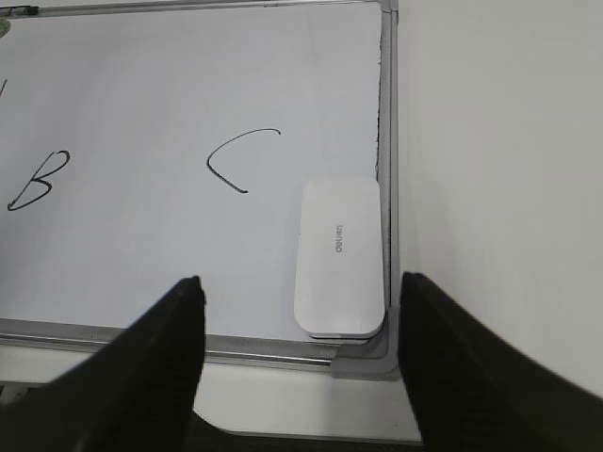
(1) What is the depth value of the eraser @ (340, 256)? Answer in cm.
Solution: roughly 33.5cm
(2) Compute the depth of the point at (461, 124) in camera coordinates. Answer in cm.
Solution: roughly 44.4cm
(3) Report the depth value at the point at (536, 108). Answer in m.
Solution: roughly 0.445m
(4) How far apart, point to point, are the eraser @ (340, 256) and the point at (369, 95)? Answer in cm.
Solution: roughly 20.3cm
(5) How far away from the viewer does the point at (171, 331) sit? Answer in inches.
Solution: roughly 3.5in
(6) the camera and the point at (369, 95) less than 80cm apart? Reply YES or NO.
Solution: YES
